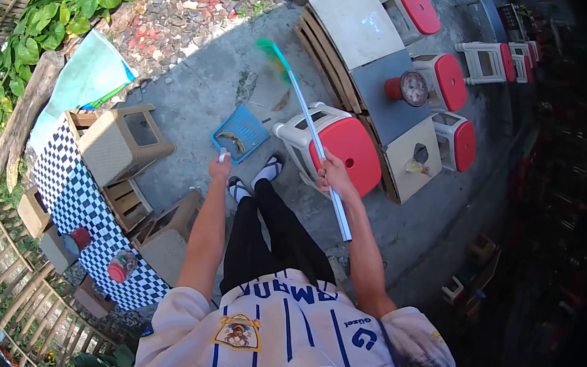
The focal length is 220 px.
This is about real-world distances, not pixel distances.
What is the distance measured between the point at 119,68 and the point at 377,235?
2.28 metres

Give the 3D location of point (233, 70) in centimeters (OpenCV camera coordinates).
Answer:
(-34.7, -66.2, 113.3)

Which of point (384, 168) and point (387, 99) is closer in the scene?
point (387, 99)

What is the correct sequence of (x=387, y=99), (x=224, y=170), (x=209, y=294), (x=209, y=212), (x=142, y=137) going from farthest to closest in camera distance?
(x=142, y=137) → (x=387, y=99) → (x=224, y=170) → (x=209, y=212) → (x=209, y=294)

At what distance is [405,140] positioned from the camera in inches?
42.90

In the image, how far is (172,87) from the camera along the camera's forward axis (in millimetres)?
1101

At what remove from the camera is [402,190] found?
47.68 inches

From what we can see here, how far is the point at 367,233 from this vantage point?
0.48 m

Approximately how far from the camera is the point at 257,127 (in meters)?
1.24

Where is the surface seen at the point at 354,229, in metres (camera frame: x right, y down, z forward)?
(0.143, 0.106, 0.488)

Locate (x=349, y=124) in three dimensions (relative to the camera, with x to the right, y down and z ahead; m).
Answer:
(0.212, -0.220, 0.789)

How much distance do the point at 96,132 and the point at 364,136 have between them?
118.8cm

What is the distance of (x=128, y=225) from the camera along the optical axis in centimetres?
94.0

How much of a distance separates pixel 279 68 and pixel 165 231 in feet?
3.19

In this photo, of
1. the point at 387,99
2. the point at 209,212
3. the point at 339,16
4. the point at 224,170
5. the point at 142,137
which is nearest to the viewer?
the point at 209,212

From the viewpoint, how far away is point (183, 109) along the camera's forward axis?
1.15 metres

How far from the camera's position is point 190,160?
4.065ft

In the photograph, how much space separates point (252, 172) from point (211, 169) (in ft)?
2.15

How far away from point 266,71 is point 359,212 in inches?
37.56

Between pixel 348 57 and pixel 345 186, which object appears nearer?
pixel 345 186

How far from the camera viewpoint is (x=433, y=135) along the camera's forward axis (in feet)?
3.72

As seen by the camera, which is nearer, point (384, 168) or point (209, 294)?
point (209, 294)

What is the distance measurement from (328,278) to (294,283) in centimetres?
21.0
